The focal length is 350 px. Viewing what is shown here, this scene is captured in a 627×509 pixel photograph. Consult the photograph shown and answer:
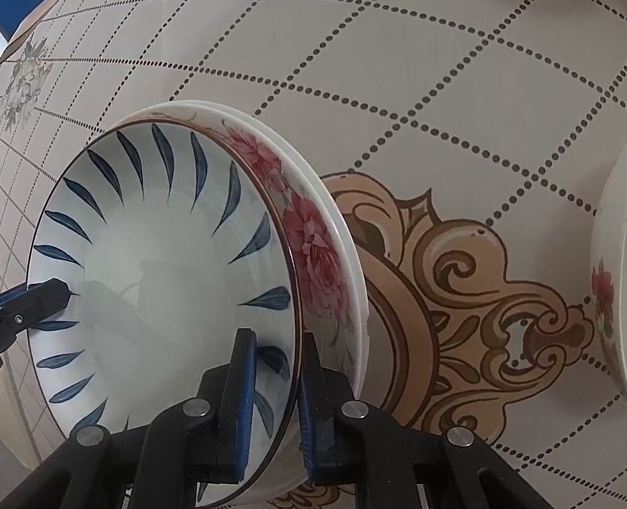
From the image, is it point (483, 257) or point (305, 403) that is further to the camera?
point (483, 257)

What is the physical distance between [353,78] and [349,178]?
0.048m

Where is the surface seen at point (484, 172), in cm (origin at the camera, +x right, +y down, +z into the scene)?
(7.3, -3.4, 13.2)

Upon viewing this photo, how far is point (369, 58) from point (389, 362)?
0.142 m

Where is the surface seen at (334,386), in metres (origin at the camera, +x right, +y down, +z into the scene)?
(0.006, 0.036, 0.089)

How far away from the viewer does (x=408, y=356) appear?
0.486 feet

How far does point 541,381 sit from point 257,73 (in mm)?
207

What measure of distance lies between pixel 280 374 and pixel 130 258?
9.7 centimetres

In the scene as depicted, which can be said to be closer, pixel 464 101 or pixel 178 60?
pixel 464 101

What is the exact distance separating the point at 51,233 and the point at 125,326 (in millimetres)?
70

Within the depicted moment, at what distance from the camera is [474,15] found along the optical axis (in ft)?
0.403

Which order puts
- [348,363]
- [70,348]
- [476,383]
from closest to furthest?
[348,363], [476,383], [70,348]

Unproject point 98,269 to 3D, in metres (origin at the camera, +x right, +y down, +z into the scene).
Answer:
(-0.117, 0.009, 0.164)

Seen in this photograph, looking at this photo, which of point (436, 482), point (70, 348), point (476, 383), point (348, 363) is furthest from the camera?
point (70, 348)

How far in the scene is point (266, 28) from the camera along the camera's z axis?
0.160m

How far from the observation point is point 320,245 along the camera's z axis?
11.5 cm

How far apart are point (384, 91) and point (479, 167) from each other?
5.4 cm

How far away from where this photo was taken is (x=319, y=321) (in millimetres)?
116

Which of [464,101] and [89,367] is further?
[89,367]

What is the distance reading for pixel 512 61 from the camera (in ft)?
0.394

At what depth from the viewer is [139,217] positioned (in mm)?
151

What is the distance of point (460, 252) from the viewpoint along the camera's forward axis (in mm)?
138

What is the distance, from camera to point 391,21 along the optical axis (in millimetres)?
138
